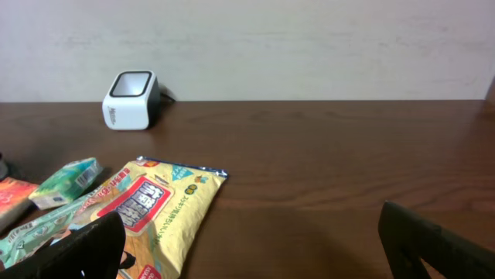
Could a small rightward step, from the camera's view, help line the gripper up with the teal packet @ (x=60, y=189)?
No
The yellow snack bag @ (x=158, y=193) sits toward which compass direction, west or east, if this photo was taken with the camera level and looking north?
West
